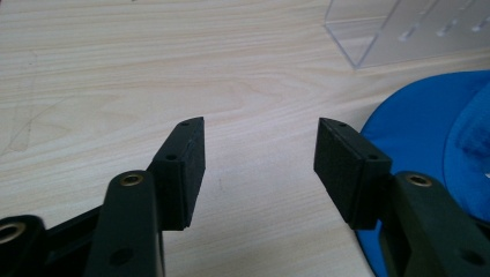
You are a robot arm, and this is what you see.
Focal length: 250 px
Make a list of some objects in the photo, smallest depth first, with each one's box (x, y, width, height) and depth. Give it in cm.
- blue fabric hat: [356, 70, 134, 207]; 16.2 cm
- clear acrylic holder: [326, 0, 164, 69]; 24.4 cm

